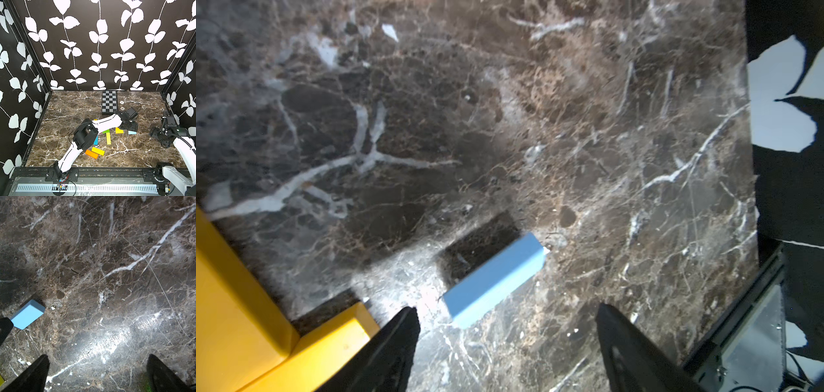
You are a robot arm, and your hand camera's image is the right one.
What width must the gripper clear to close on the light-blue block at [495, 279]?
Approx. 0.8 in

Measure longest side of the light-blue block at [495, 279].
Approx. 2.3 in

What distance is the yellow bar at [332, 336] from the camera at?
Approx. 3.9 in

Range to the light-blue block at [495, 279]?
Approx. 4.6 in

